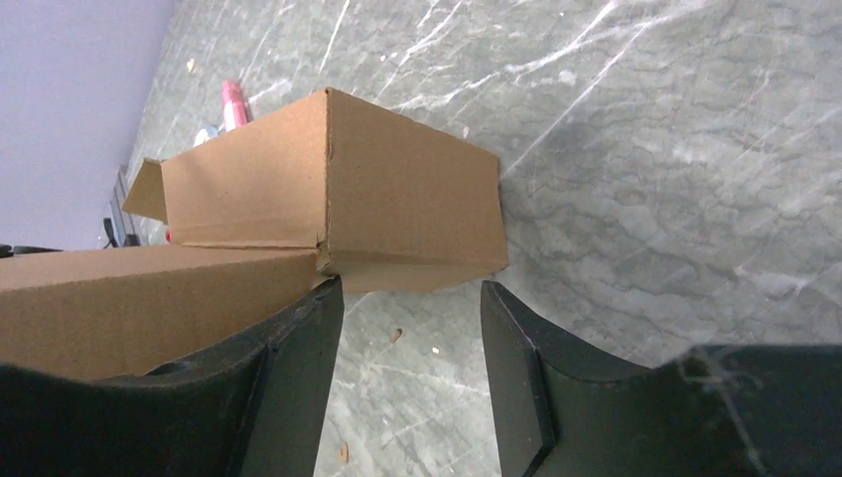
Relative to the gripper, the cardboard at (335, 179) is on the left.
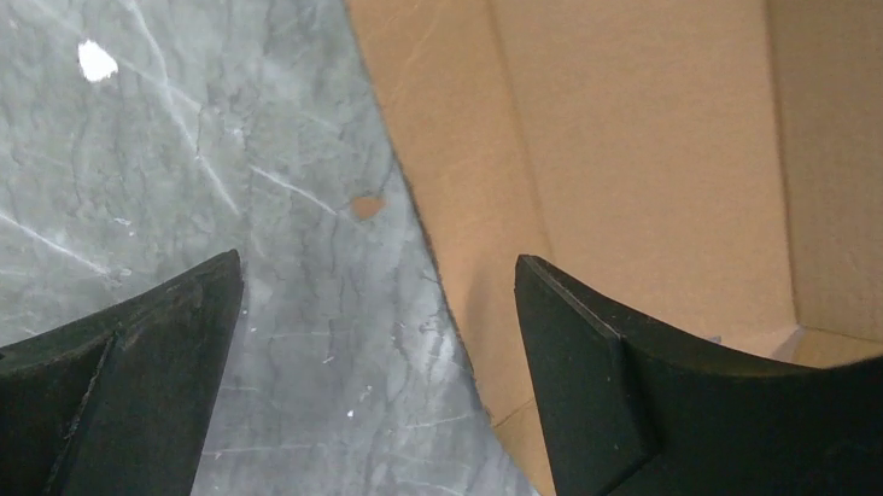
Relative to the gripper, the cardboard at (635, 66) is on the right.
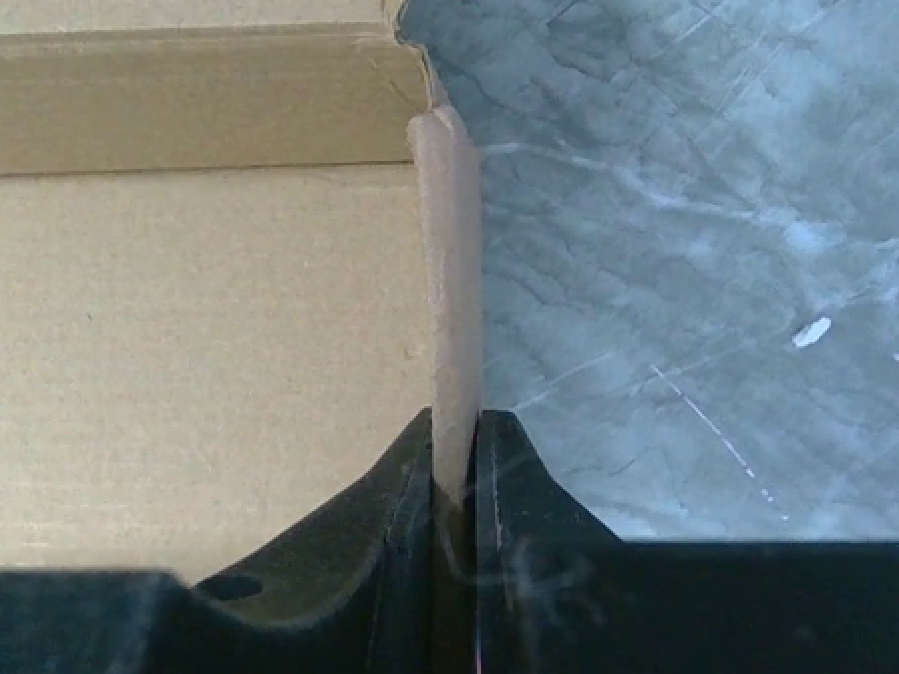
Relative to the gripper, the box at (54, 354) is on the left.
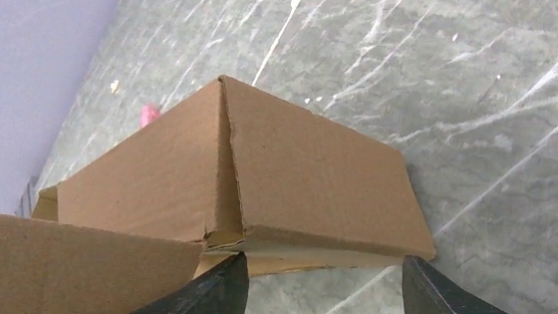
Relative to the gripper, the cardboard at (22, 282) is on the left.
